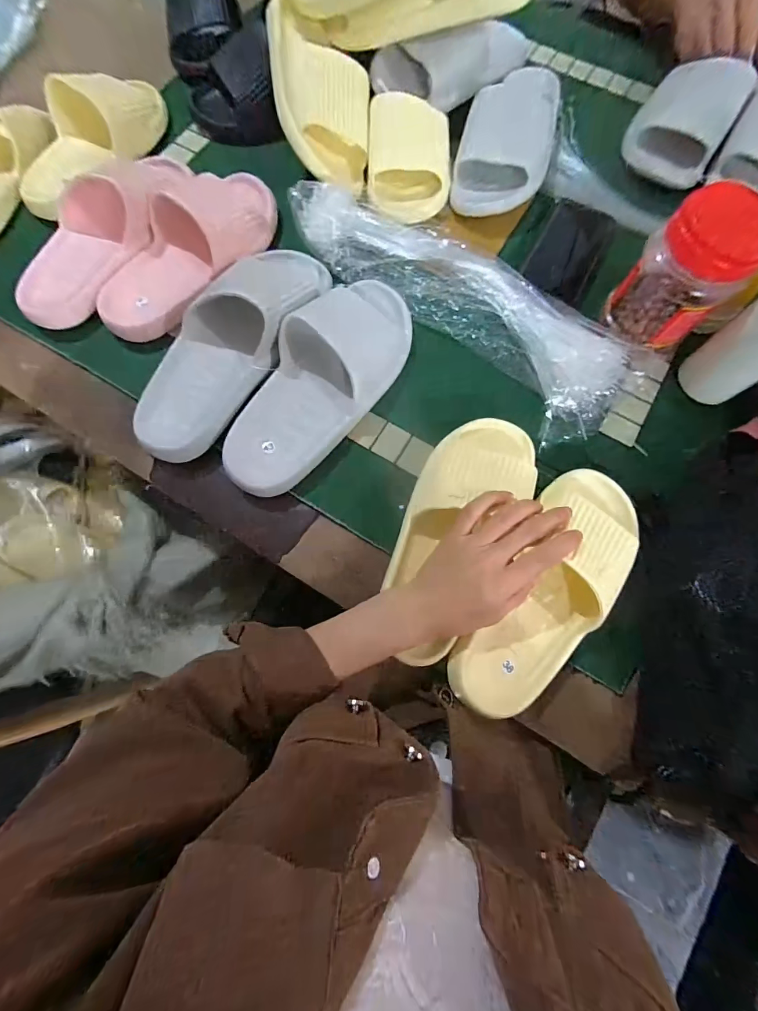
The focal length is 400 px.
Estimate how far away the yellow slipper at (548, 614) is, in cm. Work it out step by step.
Edges: (616, 482), (484, 716)
Actual size across the view: about 23.9 cm
Size in the image = sqrt((616 - 484)^2 + (716 - 482)^2) = 269 px
Distance from the camera = focal length * actual size / size in the image = 400 * 23.9 / 269 = 35.5 cm
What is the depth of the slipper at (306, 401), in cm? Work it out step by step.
Edges: (395, 291), (228, 477)
Actual size across the view: about 25.5 cm
Size in the image = sqrt((395 - 228)^2 + (477 - 291)^2) = 250 px
Distance from the camera = focal length * actual size / size in the image = 400 * 25.5 / 250 = 40.8 cm
